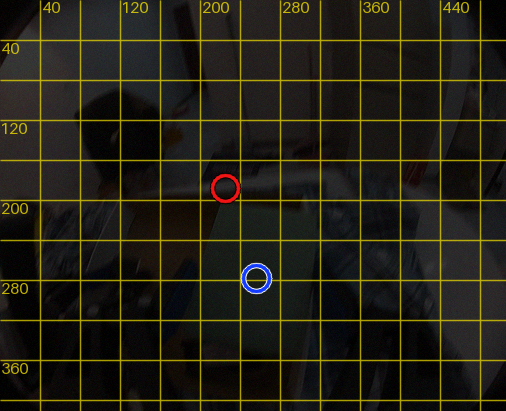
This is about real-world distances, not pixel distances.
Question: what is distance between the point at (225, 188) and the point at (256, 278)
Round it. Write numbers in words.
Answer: Nineteen centimetres.

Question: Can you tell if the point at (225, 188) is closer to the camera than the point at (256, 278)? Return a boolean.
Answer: False

